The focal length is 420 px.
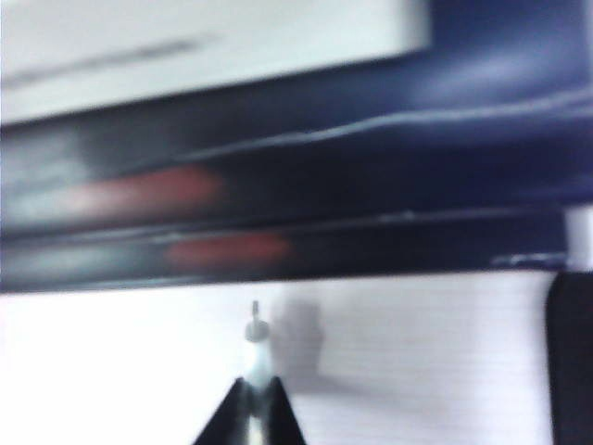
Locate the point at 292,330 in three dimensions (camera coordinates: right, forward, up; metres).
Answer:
(-0.002, 0.107, -0.028)

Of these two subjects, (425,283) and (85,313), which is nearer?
(425,283)

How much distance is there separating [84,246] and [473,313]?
10.5cm

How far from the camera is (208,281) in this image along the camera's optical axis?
11.1 cm

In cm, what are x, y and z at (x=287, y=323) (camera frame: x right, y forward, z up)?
(-0.4, 10.7, -2.6)

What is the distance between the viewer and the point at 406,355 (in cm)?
10.0

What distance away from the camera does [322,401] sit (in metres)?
0.107

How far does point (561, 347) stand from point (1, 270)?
152 mm

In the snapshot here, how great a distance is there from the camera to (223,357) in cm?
11.2

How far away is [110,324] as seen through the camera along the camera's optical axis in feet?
0.396

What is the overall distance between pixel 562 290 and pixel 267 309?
0.219 ft

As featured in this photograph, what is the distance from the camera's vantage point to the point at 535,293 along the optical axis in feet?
0.300

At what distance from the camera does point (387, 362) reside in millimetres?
101

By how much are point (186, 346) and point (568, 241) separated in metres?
0.096

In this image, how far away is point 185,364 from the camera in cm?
11.6

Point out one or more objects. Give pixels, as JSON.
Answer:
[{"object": "stacked books", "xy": [306, 184]}]

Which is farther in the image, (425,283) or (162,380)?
(162,380)
